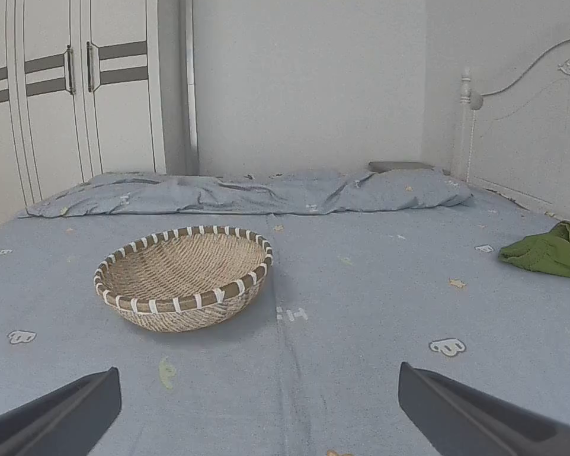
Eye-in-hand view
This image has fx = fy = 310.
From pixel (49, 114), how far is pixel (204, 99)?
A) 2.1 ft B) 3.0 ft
B

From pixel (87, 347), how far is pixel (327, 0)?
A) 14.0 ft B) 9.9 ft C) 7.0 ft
C

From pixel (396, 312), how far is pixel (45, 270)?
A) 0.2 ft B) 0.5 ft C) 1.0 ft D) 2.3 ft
D

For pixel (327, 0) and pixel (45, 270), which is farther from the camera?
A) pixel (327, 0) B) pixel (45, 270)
A

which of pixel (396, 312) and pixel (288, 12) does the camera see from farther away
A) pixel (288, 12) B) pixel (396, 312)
A

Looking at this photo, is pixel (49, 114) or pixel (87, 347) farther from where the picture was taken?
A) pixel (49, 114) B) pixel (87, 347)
A

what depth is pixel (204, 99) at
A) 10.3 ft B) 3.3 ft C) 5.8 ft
C

